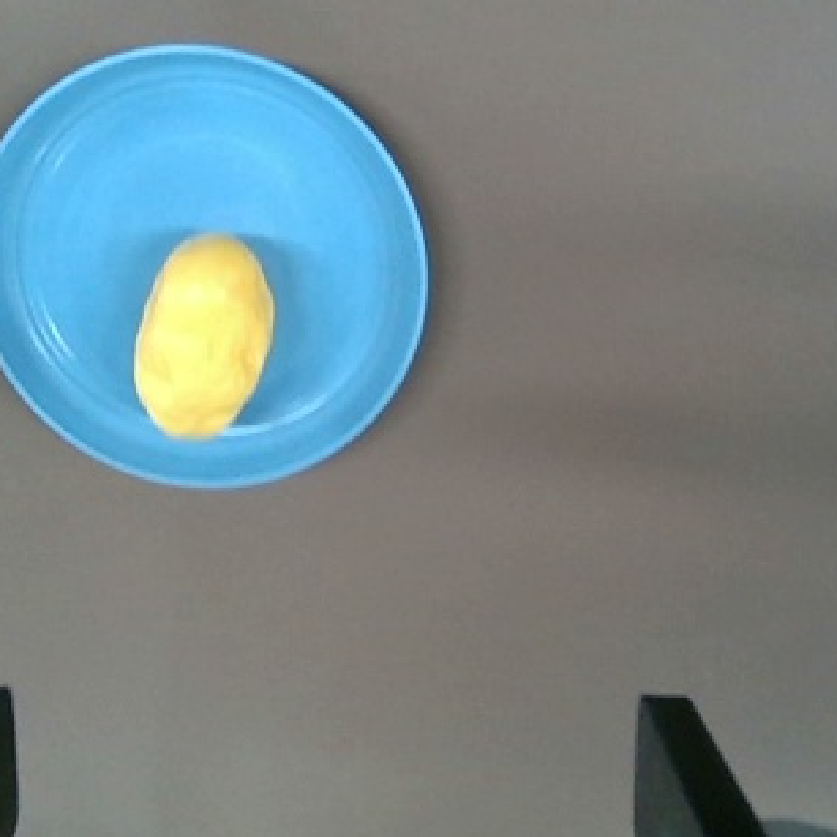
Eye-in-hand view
Q1. the potato how wide
A1. 5.4 cm

Q2. Depth estimate for the potato, please.
A2. 43.0 cm

Q3. the depth at the blue plate?
A3. 45.7 cm

Q4. Along whichever side is longest, how long is the potato?
A4. 8.8 cm

Q5. Can you estimate how far the blue plate near (159,148) is from the potato near (214,312)?
A5. 8.2 cm

